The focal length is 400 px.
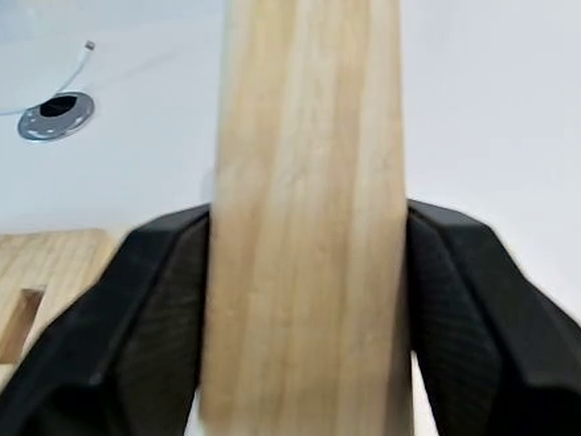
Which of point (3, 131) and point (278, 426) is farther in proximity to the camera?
point (3, 131)

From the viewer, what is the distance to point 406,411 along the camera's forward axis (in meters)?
0.08

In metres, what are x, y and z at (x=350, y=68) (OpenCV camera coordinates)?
(0.013, -0.034, 0.089)

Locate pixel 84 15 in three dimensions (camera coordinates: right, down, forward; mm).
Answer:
(-221, -217, 423)

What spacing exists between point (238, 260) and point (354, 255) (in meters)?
0.02

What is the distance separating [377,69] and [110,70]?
33.6 cm

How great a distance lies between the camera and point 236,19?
9.2 cm

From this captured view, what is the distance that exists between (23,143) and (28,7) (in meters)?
0.25

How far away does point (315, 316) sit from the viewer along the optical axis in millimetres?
79

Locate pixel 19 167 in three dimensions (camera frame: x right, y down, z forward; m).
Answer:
(-0.195, -0.036, 0.290)

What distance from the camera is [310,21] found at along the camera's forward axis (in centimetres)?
9.0

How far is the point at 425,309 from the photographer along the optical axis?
0.245 feet

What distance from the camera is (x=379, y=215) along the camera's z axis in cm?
8.2

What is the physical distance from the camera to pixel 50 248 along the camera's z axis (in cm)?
21.8

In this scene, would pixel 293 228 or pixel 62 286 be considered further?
pixel 62 286

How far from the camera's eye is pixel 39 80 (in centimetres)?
35.6

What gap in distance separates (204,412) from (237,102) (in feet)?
0.21

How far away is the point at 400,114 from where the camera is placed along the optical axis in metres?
0.09

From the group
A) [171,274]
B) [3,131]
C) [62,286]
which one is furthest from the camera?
[3,131]

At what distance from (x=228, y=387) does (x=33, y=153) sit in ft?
0.96

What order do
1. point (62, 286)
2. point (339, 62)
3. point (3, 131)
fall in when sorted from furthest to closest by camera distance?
point (3, 131)
point (62, 286)
point (339, 62)

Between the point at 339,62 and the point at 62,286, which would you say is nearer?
the point at 339,62

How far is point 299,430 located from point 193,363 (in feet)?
0.08
